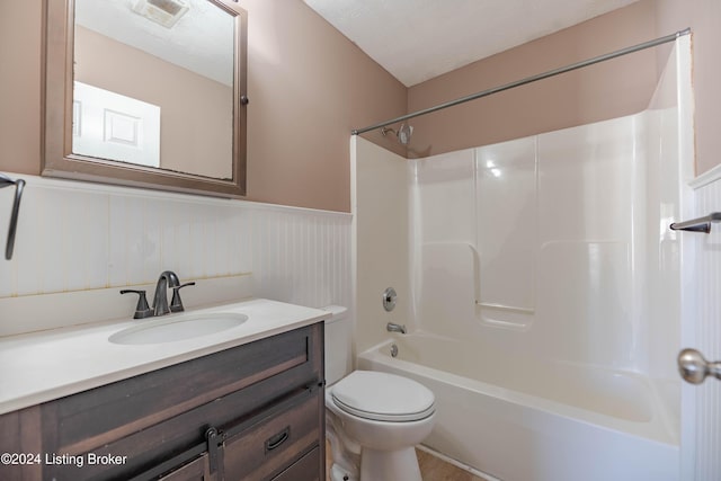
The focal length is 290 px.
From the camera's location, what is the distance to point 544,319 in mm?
1926

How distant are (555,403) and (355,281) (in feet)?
3.92

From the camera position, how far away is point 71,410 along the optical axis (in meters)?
0.53

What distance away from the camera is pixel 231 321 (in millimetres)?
1078

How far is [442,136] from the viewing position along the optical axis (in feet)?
7.84

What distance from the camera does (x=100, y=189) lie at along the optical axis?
0.95 meters

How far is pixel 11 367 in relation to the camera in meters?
0.58

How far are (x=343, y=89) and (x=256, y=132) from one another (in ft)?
2.62

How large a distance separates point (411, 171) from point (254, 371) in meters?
2.08

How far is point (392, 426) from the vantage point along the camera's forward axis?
1158mm

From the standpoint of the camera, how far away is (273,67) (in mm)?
1494

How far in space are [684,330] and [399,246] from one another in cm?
160

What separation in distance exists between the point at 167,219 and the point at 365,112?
1525 millimetres

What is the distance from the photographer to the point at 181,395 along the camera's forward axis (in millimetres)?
666

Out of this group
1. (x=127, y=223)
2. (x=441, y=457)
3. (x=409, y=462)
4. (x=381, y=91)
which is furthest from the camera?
(x=381, y=91)

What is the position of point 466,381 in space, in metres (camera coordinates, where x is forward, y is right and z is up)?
(1.55, 0.56, -0.74)

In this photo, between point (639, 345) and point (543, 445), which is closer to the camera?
point (543, 445)

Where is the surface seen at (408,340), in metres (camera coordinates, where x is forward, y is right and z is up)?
(2.32, 0.38, -0.79)

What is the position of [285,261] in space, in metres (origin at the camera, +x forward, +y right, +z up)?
(1.51, -0.39, -0.11)

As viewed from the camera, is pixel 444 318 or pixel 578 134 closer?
pixel 578 134

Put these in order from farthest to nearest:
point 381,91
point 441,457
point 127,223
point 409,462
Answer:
point 381,91 → point 441,457 → point 409,462 → point 127,223

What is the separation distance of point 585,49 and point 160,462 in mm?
2780

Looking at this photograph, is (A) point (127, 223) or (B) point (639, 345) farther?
(B) point (639, 345)
